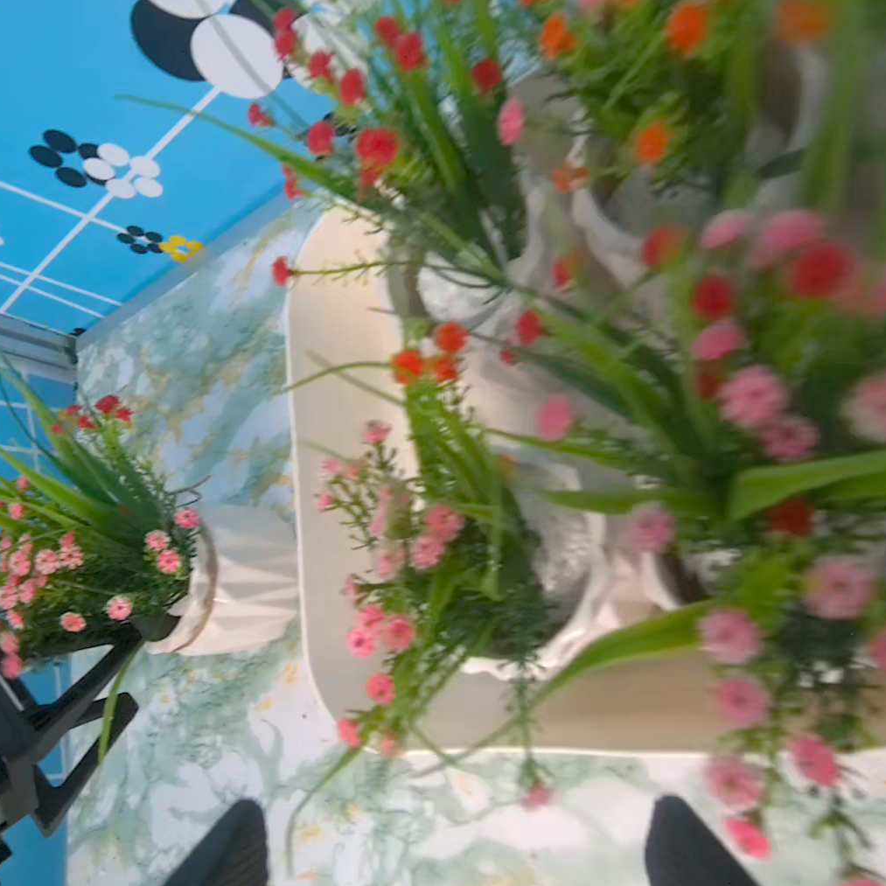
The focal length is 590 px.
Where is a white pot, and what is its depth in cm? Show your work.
Position in the image: (236, 609)
Edge pixels: (211, 653), (270, 511)
Size in pixels = sqrt((270 - 211)^2 + (653 - 511)^2) = 154 px
True size ≈ 9.4 cm
Depth = focal length * true size / size in pixels = 590 * 9.4 / 154 = 36.0 cm
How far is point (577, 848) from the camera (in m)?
0.276
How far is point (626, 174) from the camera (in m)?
0.155
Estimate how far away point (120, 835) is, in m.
0.469
